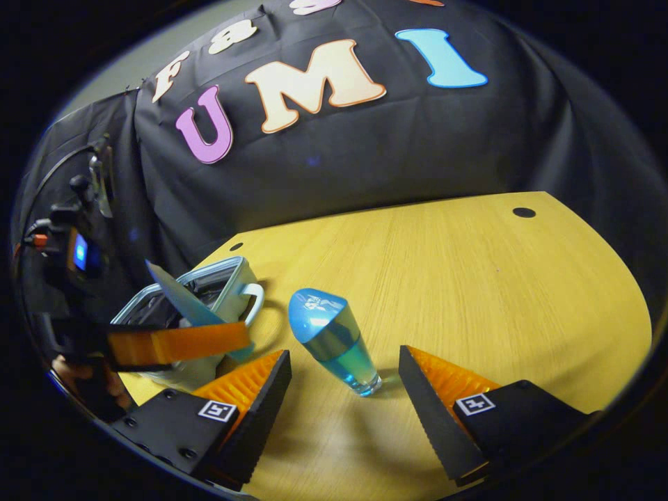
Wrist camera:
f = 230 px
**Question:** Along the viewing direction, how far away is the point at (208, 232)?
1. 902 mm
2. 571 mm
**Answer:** 1.

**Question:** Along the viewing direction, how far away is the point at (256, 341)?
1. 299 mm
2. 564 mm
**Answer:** 1.

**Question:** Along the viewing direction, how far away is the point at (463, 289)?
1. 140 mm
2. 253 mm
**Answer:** 2.

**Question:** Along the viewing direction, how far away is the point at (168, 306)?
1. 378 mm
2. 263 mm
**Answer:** 1.

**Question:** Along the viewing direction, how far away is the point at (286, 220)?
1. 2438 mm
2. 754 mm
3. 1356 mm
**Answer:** 2.

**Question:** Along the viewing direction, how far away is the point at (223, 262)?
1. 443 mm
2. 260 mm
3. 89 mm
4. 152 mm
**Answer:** 1.

